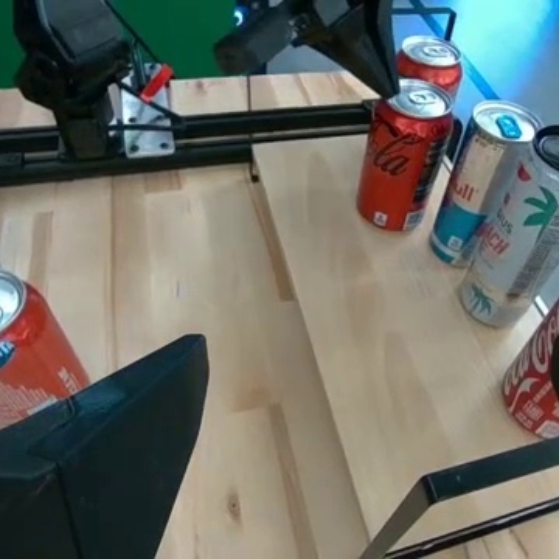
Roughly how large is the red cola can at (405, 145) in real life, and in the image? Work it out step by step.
Physical size ≈ 12.4 cm
Edges: (383, 226), (423, 81)
Size in pixels = sqrt((423 - 383)^2 + (226 - 81)^2) = 150 px
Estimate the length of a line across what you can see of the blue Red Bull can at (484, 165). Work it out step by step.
Physical size ≈ 13.6 cm
Edges: (441, 258), (513, 105)
Size in pixels = sqrt((513 - 441)^2 + (258 - 105)^2) = 169 px
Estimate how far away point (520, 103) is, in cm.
234.0
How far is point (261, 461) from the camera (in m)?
0.364
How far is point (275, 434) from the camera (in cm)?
37.9
